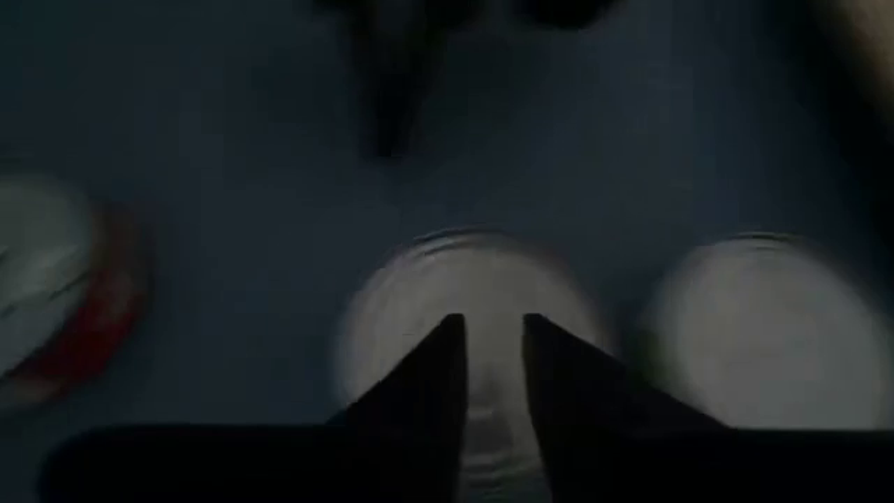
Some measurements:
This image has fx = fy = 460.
The camera depth at the can at 73,260 is 6.0 inches.
To center on the can at 73,260, the arm must translate left.
